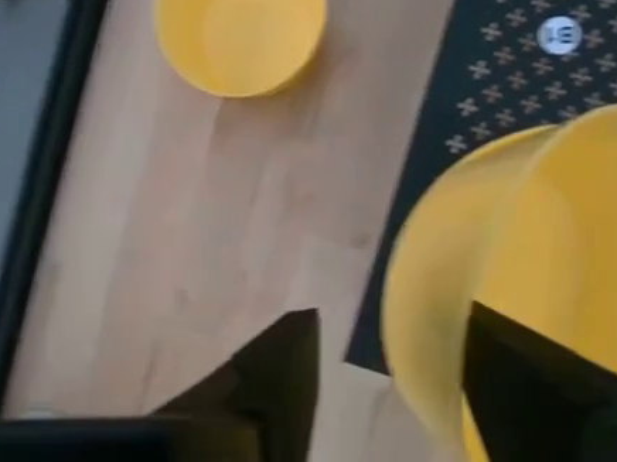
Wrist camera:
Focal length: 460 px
[INFO] the yellow bowl at 239,23 sideways distance from gripper: Left 3 inches.
[INFO] the yellow bowl at 239,23 ahead of fingertips along the gripper's axis: 11 inches.
[INFO] gripper-frame vertical shift to the yellow bowl at 239,23: Up 3 inches.
